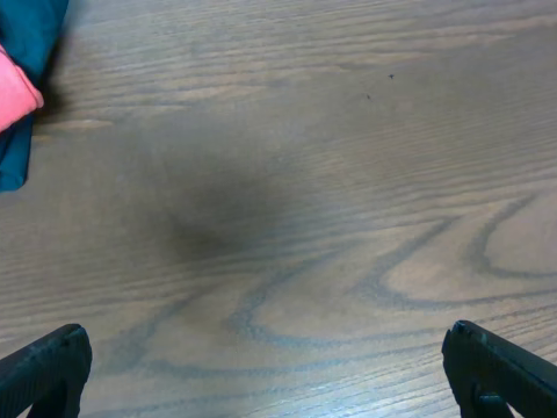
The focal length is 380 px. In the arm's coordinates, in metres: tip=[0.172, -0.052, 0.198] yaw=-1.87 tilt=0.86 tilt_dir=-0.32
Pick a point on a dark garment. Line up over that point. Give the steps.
Dark garment: pixel (22, 22)
Where the gripper would land: (259, 362)
Gap right in the image ≈ -0.221 m
Gap up in the image ≈ 0.281 m
Image right, in the arm's axes = (cos(yaw), sin(yaw)) = (cos(-1.87), sin(-1.87)) = (-0.295, -0.956)
Image up, in the arm's axes = (-sin(yaw), cos(yaw)) = (0.956, -0.295)
Move = gap right · image right + gap up · image up = -0.221 · (-0.295, -0.956) + 0.281 · (0.956, -0.295) = (0.334, 0.128) m
Goal = tip + move = (0.172, -0.052) + (0.334, 0.128) = (0.506, 0.076) m
Distance to move = √(0.334² + 0.128²) = 0.358 m
Already lined up (within 0.02 m)? 0.358 ≥ 0.02, so no
